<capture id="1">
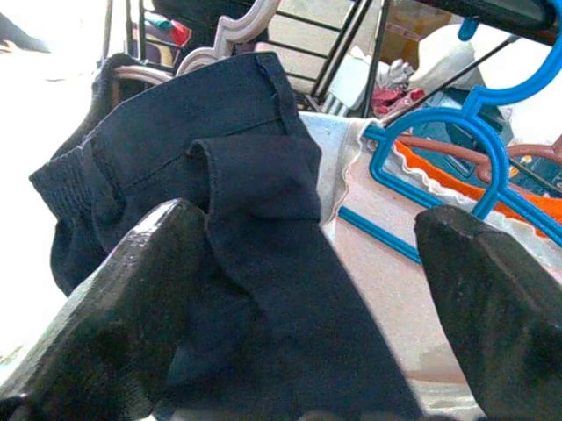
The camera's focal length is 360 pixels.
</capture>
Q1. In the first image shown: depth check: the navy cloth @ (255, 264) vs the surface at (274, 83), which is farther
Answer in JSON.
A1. {"estimate": "surface at (274, 83)"}

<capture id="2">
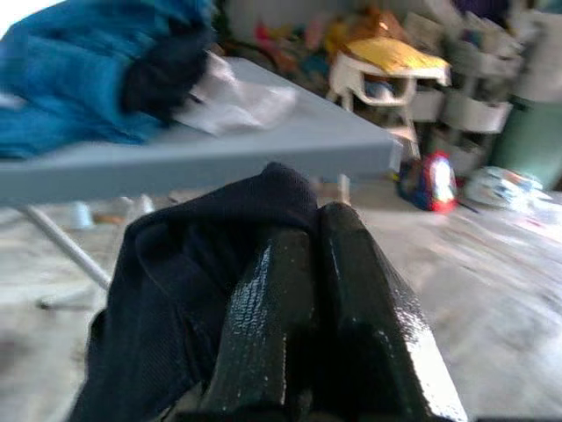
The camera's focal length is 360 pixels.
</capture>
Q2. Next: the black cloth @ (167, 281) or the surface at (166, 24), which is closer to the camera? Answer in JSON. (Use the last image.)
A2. {"estimate": "black cloth @ (167, 281)"}

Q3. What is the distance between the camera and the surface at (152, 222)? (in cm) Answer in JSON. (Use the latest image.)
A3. {"estimate_cm": 10.0}

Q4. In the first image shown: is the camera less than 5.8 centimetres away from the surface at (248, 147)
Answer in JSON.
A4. {"estimate": false}

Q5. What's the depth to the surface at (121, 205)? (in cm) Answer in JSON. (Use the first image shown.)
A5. {"estimate_cm": 15.2}

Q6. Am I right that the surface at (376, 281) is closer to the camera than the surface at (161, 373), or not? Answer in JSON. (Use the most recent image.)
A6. {"estimate": true}

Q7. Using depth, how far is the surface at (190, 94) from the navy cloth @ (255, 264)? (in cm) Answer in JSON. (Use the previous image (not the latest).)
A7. {"estimate_cm": 7.4}

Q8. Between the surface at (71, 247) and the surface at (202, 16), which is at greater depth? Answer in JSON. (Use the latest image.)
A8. {"estimate": "surface at (71, 247)"}

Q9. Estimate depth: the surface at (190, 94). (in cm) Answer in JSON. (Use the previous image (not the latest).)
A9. {"estimate_cm": 14.8}

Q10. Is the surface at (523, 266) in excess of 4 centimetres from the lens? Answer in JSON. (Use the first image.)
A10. {"estimate": true}

